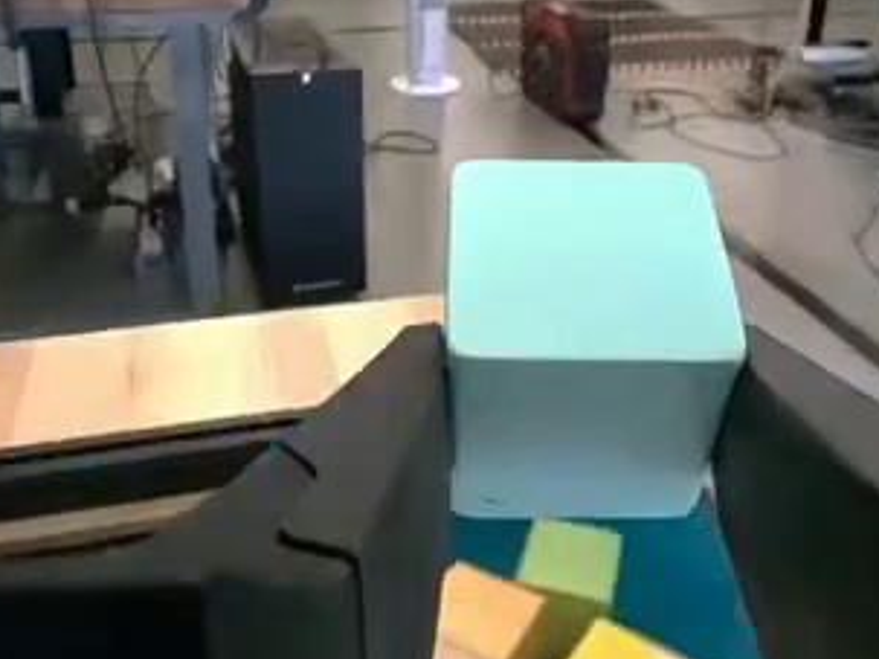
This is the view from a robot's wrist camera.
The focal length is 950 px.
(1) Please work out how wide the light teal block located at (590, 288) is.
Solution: 1.2 in or so.
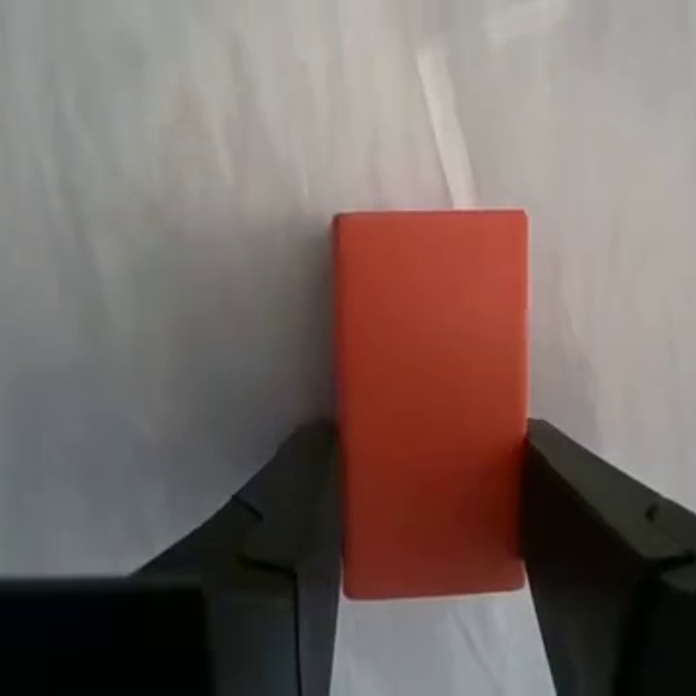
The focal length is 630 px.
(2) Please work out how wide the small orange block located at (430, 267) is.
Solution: 1.1 in or so.
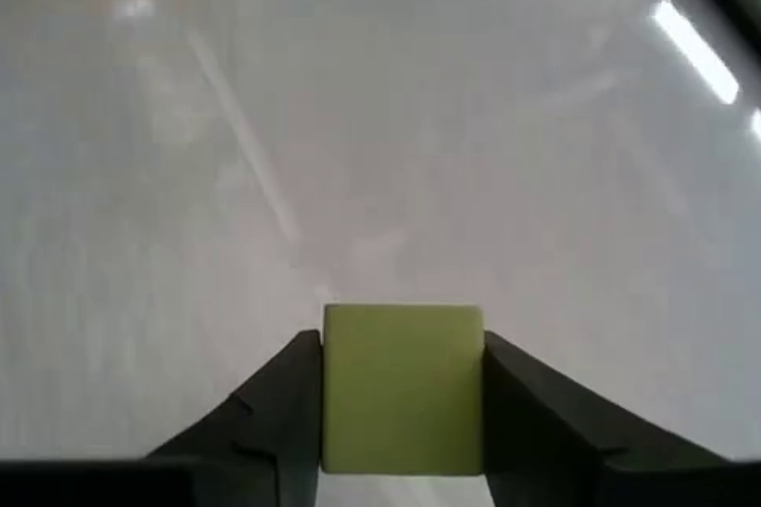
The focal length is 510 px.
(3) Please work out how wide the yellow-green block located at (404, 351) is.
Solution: 1.1 in or so.
